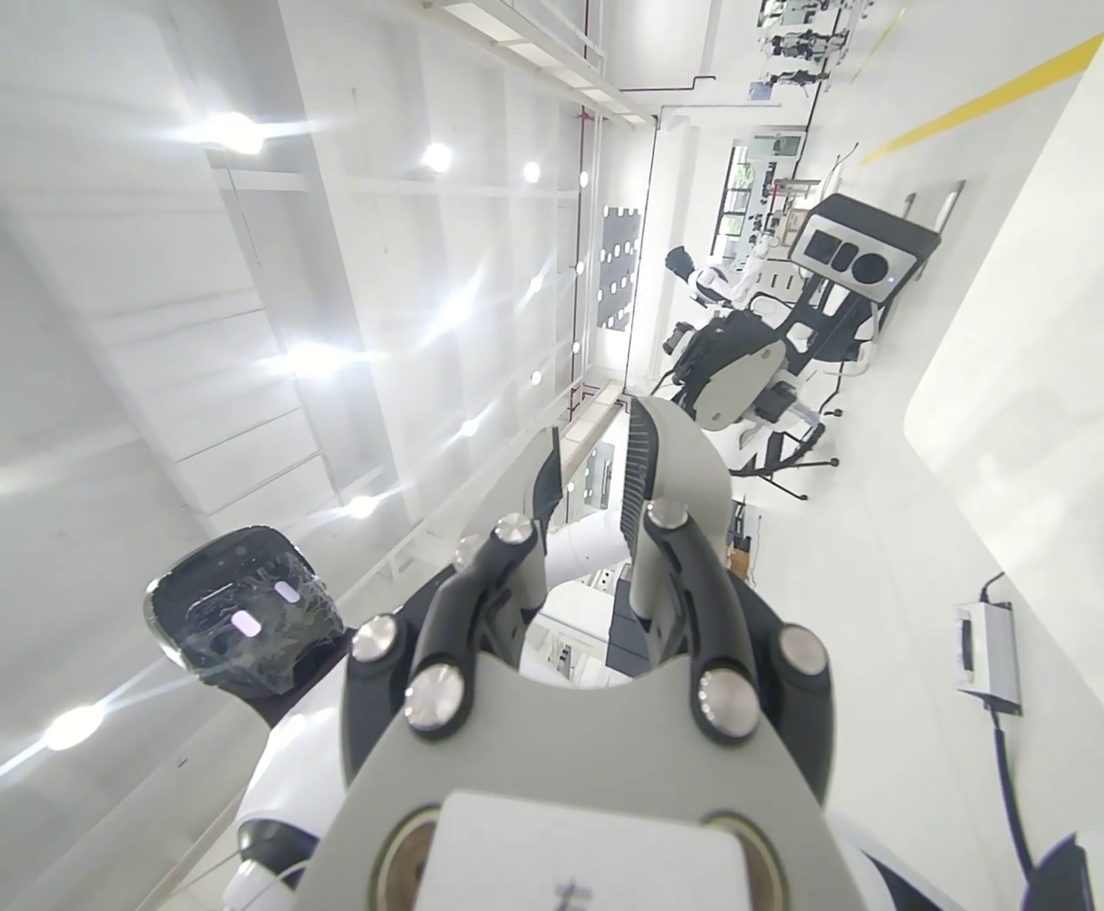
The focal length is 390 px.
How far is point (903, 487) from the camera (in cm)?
184.4
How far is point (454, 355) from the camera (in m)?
5.720
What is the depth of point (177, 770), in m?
3.630
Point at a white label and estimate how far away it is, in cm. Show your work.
Location: (500, 852)
Opposite edges: (431, 851), (741, 851)
Size in pixels = 741 - 431 = 310 px
Actual size ~ 4.3 cm
Distance from the camera = focal length * actual size / size in pixels = 390 * 4.3 / 310 = 5.4 cm
